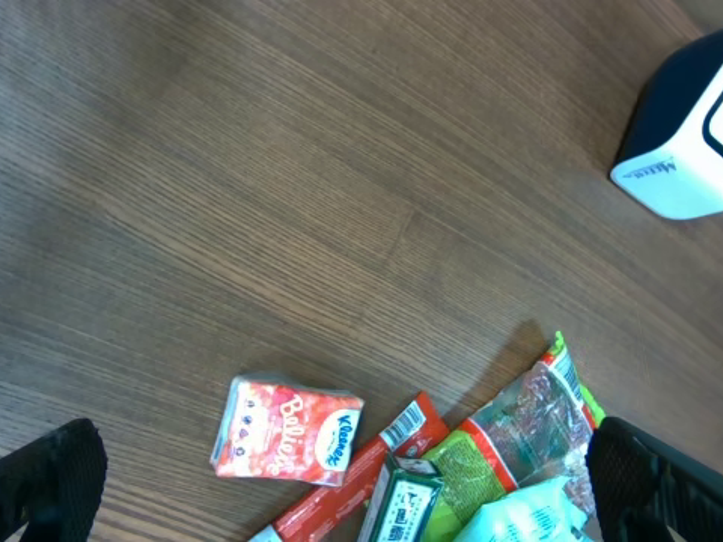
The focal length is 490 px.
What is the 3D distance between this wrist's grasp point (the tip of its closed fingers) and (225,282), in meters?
0.200

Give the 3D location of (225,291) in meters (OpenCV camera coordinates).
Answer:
(-0.078, 0.012, 0.279)

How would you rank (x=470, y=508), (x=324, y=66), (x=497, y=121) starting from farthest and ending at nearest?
(x=497, y=121)
(x=470, y=508)
(x=324, y=66)

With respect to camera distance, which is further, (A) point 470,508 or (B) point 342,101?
(A) point 470,508

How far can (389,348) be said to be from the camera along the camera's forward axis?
0.318 m

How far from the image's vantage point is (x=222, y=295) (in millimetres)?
278

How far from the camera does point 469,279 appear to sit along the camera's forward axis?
342 mm

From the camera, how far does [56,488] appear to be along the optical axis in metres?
0.079

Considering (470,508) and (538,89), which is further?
(538,89)

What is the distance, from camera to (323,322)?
30.1 cm

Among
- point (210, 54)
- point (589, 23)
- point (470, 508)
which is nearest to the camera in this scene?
point (210, 54)

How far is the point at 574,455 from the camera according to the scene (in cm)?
34.5

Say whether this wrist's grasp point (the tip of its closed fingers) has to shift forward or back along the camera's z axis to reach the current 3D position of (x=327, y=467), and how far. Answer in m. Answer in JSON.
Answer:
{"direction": "forward", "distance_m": 0.176}

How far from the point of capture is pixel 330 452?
0.885 ft

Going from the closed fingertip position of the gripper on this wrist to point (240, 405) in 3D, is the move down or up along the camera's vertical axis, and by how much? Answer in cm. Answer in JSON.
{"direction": "down", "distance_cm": 3.6}

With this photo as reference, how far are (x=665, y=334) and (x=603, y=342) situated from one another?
0.070 m

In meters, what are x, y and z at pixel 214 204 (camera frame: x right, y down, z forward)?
(-0.084, -0.038, 0.276)

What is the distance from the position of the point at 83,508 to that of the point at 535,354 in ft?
1.083

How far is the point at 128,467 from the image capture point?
259 millimetres

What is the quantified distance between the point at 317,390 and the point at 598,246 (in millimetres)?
254

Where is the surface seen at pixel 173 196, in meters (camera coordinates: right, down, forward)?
(-0.104, -0.041, 0.268)

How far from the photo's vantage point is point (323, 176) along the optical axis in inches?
11.86

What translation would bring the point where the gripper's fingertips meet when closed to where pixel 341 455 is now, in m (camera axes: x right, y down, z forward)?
(-0.008, 0.069, 0.178)

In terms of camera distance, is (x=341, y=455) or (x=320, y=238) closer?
(x=341, y=455)

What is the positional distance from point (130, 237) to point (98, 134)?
0.184ft

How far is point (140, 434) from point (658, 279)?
40.7cm

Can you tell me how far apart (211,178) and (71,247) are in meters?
0.082
